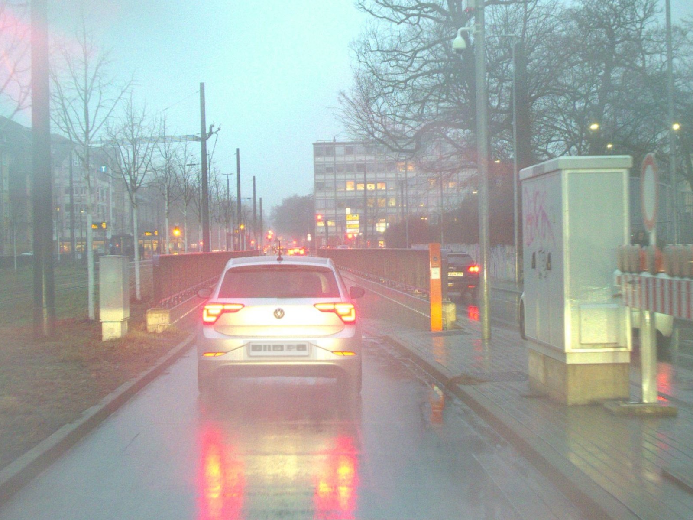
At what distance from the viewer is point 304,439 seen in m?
14.3

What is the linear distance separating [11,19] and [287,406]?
769cm

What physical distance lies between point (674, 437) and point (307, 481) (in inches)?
191

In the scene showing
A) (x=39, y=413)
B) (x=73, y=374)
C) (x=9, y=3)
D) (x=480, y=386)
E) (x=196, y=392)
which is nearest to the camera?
(x=39, y=413)

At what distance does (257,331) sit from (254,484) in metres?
1.46

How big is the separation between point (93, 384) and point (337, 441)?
293cm

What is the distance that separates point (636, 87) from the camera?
11.0 metres

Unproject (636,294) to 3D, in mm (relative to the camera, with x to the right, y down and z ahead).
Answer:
(2313, 272, 11845)

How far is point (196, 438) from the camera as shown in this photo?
14.2 meters

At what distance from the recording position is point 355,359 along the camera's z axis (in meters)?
14.4

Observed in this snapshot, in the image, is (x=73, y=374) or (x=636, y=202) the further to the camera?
(x=73, y=374)

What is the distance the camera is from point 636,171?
12.7 meters

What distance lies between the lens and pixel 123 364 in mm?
18736

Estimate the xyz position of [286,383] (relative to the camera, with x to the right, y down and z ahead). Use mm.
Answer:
(-583, 1179, 14287)

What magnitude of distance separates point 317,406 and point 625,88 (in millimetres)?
4869

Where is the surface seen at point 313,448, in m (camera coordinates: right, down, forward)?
(-0.32, 1.80, 14.29)

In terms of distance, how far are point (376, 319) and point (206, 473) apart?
7.19ft

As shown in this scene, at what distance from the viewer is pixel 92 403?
13562mm

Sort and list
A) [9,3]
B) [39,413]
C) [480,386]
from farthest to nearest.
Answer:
[9,3]
[480,386]
[39,413]

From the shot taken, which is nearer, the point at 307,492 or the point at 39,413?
the point at 39,413

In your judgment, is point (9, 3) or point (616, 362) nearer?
point (616, 362)

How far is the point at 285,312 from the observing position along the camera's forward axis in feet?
47.1

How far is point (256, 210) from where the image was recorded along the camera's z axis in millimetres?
14338
